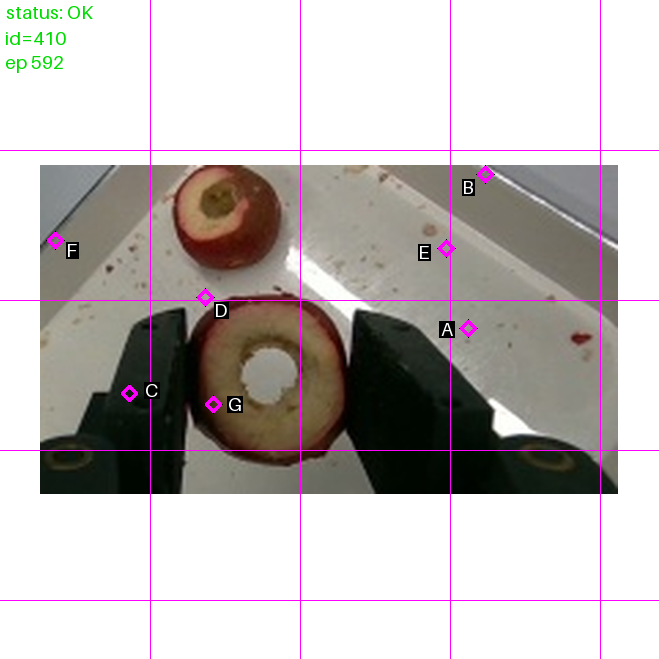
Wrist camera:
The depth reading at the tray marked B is 5.8 in.
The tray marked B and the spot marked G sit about 3.8 in from each other.
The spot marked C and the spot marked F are 4.3 in apart.
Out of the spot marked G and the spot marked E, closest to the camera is the spot marked G.
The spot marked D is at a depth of 6.6 in.
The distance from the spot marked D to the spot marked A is 2.8 in.
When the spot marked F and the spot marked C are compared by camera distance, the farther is the spot marked F.
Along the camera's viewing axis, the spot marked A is 6.1 in out.
